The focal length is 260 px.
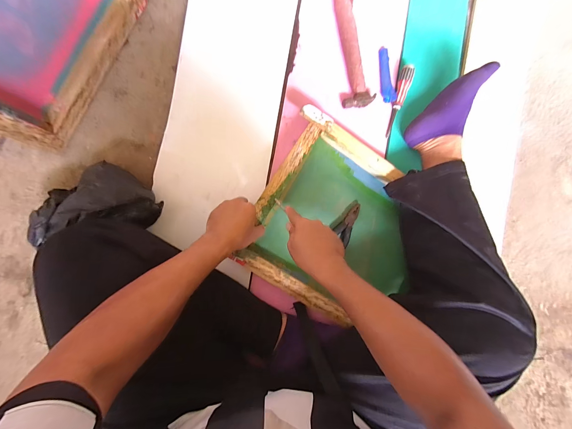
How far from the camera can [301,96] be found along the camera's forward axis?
590 millimetres

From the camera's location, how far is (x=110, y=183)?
46.7 centimetres

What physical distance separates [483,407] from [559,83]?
90.4 cm

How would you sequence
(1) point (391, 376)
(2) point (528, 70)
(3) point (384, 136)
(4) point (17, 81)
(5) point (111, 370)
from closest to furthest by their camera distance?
1. (5) point (111, 370)
2. (1) point (391, 376)
3. (4) point (17, 81)
4. (3) point (384, 136)
5. (2) point (528, 70)

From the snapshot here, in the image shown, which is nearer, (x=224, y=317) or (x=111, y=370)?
(x=111, y=370)

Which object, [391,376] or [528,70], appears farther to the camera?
[528,70]

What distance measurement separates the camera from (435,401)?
29.8cm

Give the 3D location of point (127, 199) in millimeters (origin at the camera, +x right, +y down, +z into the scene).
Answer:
(-289, -27, 466)

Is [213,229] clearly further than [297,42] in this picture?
No

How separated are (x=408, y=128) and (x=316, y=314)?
0.490 meters

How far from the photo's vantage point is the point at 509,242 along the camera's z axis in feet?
2.275

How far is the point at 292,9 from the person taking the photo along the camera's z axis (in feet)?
1.920

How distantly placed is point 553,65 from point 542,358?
0.800 meters

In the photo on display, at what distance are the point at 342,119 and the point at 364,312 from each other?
0.448 m

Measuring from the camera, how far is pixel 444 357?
1.022 feet

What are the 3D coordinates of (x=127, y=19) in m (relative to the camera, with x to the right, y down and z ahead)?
(-0.315, -0.387, 0.507)

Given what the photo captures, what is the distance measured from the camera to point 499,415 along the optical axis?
28.3 cm

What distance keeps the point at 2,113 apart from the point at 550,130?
121.3 cm

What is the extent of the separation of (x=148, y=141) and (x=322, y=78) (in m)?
0.418

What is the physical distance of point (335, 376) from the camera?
0.445m

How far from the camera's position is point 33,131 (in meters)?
0.442

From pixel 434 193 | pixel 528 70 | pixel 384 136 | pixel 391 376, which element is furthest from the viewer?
pixel 528 70

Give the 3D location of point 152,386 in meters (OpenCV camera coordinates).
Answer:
(-0.208, 0.267, 0.398)
